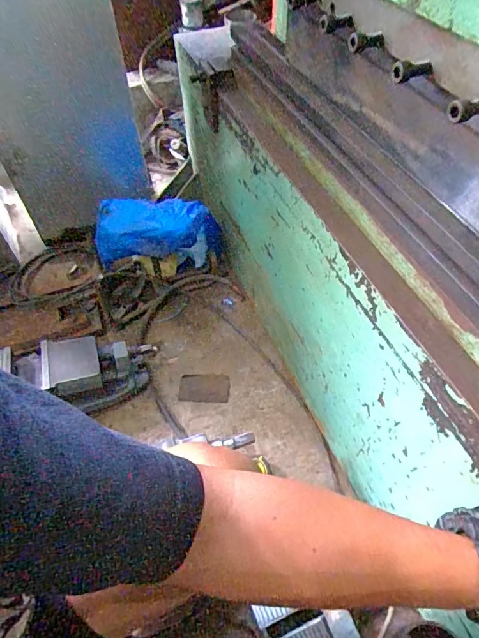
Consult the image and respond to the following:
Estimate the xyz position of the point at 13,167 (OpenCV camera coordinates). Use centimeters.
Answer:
(-61.6, -41.3, 112.8)

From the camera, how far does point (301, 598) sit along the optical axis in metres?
0.294

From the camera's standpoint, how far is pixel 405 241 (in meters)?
0.524

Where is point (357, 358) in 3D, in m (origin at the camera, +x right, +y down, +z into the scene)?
(0.185, 0.062, 0.647)

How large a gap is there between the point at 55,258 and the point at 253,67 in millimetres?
790

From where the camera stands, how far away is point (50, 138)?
107.6 centimetres

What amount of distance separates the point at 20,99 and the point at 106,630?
3.546 ft

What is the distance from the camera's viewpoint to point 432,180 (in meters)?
0.476

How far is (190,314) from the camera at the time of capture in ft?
3.789

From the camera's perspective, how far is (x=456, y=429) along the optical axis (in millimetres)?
460

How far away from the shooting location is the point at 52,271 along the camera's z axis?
4.038ft

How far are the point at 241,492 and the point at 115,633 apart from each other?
24.5 cm

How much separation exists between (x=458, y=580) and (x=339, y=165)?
53.7cm

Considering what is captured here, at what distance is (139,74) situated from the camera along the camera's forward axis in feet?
4.745

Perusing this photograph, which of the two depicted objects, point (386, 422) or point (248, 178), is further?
point (248, 178)

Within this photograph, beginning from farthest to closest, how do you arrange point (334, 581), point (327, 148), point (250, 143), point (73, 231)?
point (73, 231)
point (250, 143)
point (327, 148)
point (334, 581)

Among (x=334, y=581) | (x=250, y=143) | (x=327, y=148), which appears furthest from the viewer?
(x=250, y=143)

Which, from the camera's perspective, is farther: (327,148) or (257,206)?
(257,206)

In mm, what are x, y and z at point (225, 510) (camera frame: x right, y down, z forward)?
(-10, 135, 293)

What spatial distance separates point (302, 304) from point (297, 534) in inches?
21.16

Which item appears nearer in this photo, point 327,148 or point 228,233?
point 327,148

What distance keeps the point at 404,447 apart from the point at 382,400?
0.229 feet

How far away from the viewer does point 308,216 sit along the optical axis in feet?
2.135
